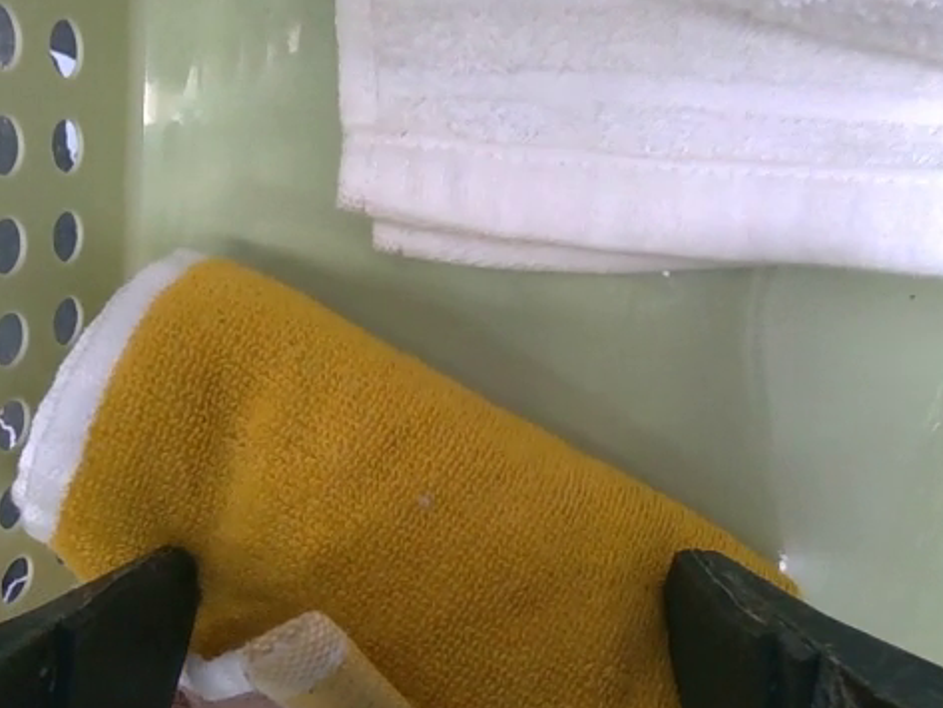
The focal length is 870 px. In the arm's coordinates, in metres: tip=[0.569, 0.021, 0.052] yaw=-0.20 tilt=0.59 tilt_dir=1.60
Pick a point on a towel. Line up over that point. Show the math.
Towel: pixel (248, 435)
Spot straight below the gripper: (427, 563)
Offset right in the picture ≈ -0.028 m
Offset up in the picture ≈ 0.024 m
Picture right, in the arm's axes = (cos(yaw), sin(yaw)) = (cos(-0.20), sin(-0.20)) = (0.980, -0.199)
Picture up, in the arm's axes = (-sin(yaw), cos(yaw)) = (0.199, 0.980)
Move = offset right × picture right + offset up × picture up = -0.028 × (0.980, -0.199) + 0.024 × (0.199, 0.980) = (-0.023, 0.029) m
Goal = tip + move = (0.569, 0.021) + (-0.023, 0.029) = (0.546, 0.050) m
Length of the move = √((-0.023)² + 0.029²) = 0.037 m
Lined up to begin with (within 0.02 m)? 0.037 ≥ 0.02, so no
